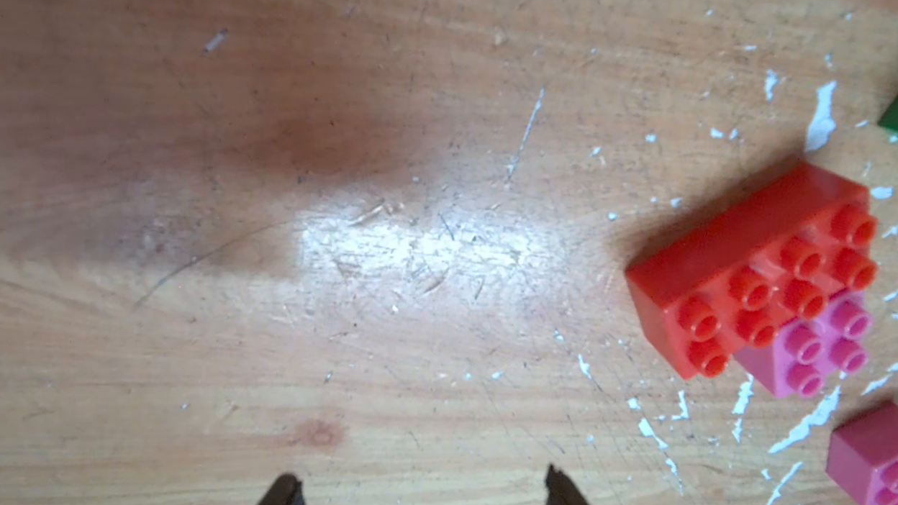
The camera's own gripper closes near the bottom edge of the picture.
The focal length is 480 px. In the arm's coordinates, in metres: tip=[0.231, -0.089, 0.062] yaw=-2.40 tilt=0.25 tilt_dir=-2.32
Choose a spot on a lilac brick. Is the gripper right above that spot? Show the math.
Lilac brick: pixel (814, 349)
Spot straight below the gripper: (375, 335)
Offset right in the image ≈ 0.133 m
Offset up in the image ≈ -0.012 m
Image right, in the arm's axes = (cos(yaw), sin(yaw)) = (cos(-2.40), sin(-2.40)) = (-0.737, -0.675)
Image up, in the arm's axes = (-sin(yaw), cos(yaw)) = (0.675, -0.737)
Move = offset right · image right + offset up · image up = 0.133 · (-0.737, -0.675) + (-0.012) · (0.675, -0.737) = (-0.106, -0.081) m
Target = tip + move = (0.231, -0.089) + (-0.106, -0.081) = (0.125, -0.170) m
Length of the move = √((-0.106)² + (-0.081)²) = 0.133 m
Lined up (within 0.02 m)? 0.133 ≥ 0.02, so no
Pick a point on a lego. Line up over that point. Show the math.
Lego: pixel (886, 462)
Spot straight below the gripper: (375, 335)
Offset right in the image ≈ 0.207 m
Offset up in the image ≈ -0.085 m
Image right, in the arm's axes = (cos(yaw), sin(yaw)) = (cos(-2.40), sin(-2.40)) = (-0.737, -0.675)
Image up, in the arm's axes = (-sin(yaw), cos(yaw)) = (0.675, -0.737)
Move = offset right · image right + offset up · image up = 0.207 · (-0.737, -0.675) + (-0.085) · (0.675, -0.737) = (-0.210, -0.077) m
Target = tip + move = (0.231, -0.089) + (-0.210, -0.077) = (0.021, -0.166) m
Length of the move = √((-0.210)² + (-0.077)²) = 0.224 m
Lined up already (within 0.02 m)? 0.224 ≥ 0.02, so no
